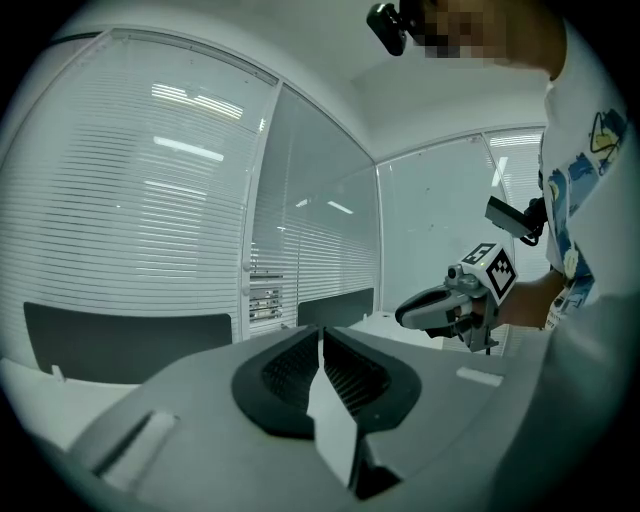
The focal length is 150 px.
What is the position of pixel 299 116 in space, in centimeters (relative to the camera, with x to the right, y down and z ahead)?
(-13.2, -89.3, 78.1)

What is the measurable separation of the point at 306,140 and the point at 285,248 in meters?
0.702

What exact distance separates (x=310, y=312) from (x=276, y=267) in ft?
0.959

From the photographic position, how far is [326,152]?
947mm

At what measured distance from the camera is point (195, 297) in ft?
1.383

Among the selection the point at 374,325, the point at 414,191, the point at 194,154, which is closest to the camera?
the point at 194,154

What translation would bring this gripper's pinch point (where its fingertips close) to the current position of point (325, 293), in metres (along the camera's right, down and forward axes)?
(0.026, 0.190, 0.786)

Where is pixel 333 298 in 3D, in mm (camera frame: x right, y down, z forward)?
(82, 270, 880)

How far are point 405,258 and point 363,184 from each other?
30.16 inches

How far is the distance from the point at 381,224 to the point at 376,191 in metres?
0.372

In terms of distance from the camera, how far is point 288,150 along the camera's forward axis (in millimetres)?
730

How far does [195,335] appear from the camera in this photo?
38.3 cm

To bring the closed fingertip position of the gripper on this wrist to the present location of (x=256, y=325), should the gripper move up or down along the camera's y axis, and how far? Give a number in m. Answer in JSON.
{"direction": "down", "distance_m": 0.255}

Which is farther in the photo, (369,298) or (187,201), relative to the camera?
(369,298)

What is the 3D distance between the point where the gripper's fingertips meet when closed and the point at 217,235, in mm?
553

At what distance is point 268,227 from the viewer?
0.655 m

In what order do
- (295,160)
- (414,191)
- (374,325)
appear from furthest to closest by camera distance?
(414,191)
(374,325)
(295,160)

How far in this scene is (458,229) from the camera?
940mm

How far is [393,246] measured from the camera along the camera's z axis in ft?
4.321

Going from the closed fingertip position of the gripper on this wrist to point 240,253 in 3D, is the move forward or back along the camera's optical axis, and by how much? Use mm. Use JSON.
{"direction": "forward", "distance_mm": 442}

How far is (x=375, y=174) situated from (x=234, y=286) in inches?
65.65

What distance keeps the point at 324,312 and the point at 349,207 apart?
2.508 feet

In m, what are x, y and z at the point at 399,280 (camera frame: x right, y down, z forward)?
(0.714, 0.243, 1.255)

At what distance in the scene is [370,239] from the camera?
132.2 centimetres

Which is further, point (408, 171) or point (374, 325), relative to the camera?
point (408, 171)

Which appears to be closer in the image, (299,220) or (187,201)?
(187,201)

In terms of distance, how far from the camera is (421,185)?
45.30 inches
